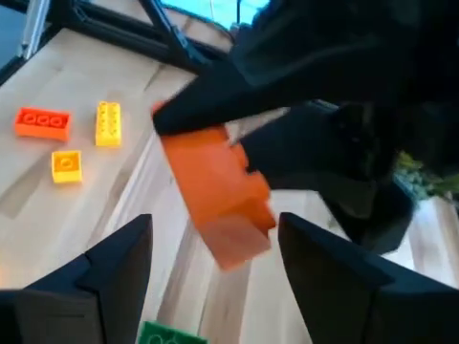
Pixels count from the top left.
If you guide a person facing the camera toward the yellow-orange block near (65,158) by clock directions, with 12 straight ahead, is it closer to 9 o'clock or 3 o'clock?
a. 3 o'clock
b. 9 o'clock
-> a
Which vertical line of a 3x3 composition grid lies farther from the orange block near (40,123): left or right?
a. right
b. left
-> a
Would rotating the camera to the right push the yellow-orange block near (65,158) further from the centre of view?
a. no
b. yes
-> b
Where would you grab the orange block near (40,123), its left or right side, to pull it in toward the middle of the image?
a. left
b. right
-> b
